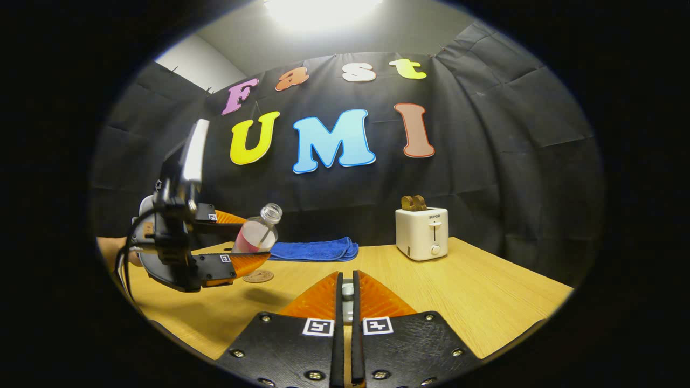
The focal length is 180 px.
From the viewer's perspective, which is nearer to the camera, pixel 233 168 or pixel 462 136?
pixel 462 136

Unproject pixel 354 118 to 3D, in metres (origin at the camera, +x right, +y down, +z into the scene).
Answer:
(0.043, -0.429, 0.738)

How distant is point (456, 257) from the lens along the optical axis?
41.0 cm

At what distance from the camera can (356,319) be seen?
0.070 m

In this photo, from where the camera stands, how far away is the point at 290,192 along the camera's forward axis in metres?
0.751

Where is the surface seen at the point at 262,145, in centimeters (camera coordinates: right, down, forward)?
(-42.4, -30.8, 76.8)

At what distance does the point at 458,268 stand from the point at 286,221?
0.699 meters

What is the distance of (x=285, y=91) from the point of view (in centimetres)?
83.3

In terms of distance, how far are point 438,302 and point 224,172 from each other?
1.047 m

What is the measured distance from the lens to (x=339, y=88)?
0.785 m

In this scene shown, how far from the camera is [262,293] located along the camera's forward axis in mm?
301

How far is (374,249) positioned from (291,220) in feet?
1.276

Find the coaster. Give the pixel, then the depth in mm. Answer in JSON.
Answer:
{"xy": [257, 276], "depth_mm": 391}

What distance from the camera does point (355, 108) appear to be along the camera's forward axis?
2.460 ft

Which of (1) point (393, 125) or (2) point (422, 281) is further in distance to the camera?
(1) point (393, 125)

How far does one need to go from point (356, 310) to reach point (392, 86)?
1.051m

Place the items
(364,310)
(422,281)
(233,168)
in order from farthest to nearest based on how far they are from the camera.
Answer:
1. (233,168)
2. (422,281)
3. (364,310)

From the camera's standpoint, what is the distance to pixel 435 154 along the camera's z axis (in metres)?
0.678
